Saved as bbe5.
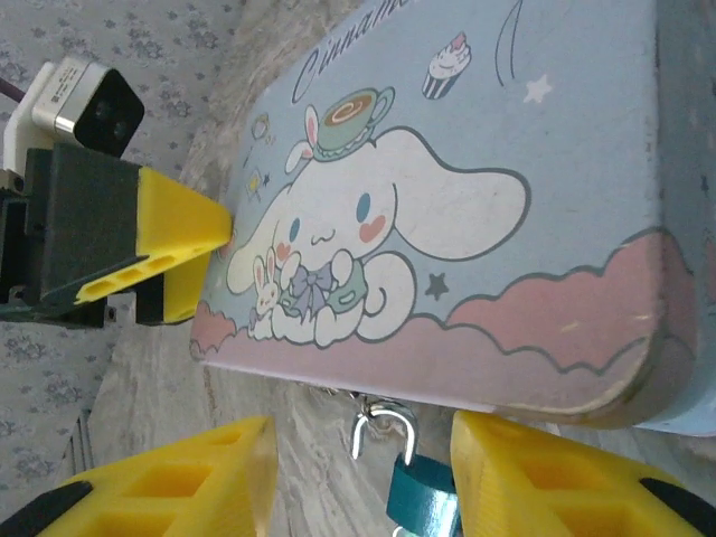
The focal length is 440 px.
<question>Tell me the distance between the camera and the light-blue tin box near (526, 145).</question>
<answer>Approximately 7.9 cm</answer>
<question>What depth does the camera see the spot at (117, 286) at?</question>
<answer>Approximately 16.9 cm</answer>
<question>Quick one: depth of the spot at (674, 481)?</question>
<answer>Approximately 6.3 cm</answer>
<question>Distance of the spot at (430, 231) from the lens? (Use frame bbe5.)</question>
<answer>Approximately 9.2 cm</answer>
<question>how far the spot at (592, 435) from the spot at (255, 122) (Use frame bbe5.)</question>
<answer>Approximately 17.9 cm</answer>
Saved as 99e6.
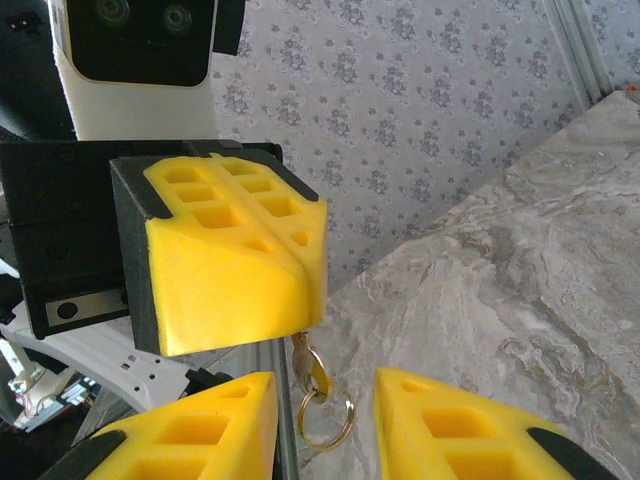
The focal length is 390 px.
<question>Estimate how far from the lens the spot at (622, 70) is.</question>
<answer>Approximately 60.7 cm</answer>
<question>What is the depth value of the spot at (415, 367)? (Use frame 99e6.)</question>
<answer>Approximately 45.8 cm</answer>
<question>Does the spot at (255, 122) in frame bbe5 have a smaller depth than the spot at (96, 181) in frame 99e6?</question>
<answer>No</answer>
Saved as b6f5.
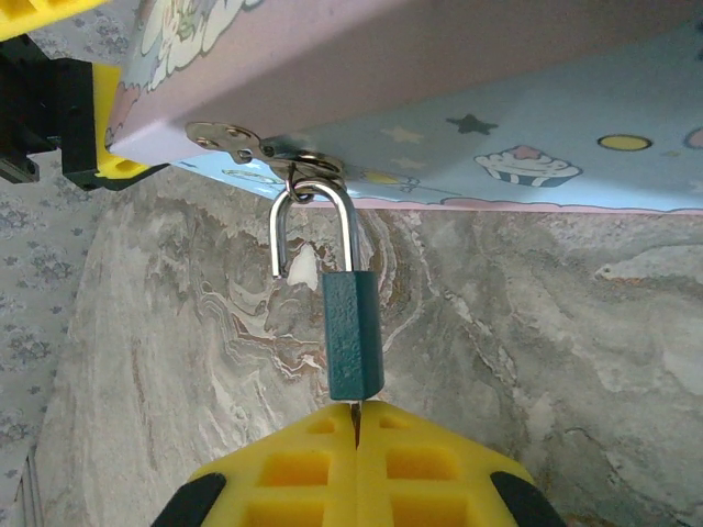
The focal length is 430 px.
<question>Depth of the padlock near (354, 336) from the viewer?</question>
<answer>Approximately 8.3 cm</answer>
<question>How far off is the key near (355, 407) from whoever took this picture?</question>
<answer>Approximately 8.9 cm</answer>
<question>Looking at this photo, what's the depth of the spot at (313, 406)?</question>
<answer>Approximately 14.8 cm</answer>
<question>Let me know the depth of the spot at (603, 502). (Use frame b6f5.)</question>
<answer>Approximately 7.9 cm</answer>
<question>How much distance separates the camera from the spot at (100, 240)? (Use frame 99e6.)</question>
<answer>Approximately 12.0 cm</answer>
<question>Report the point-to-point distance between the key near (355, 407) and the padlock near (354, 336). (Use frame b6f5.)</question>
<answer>Approximately 1.6 cm</answer>
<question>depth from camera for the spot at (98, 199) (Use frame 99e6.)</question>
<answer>Approximately 11.6 cm</answer>
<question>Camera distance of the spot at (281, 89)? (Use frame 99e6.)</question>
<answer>Approximately 61.2 cm</answer>
